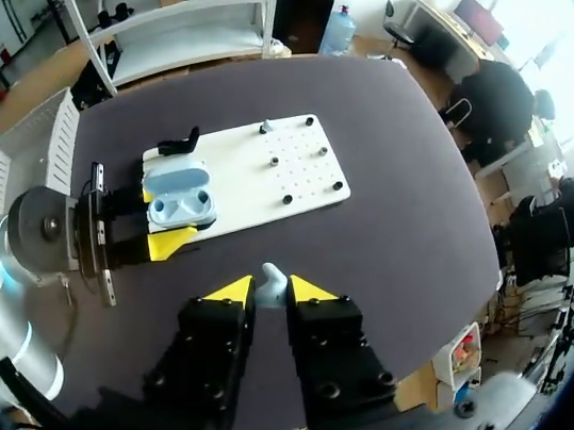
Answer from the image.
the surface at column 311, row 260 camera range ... 12.0 inches.
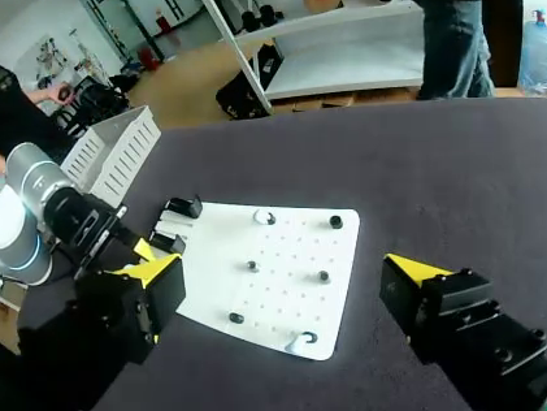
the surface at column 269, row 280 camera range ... 11.3 inches.
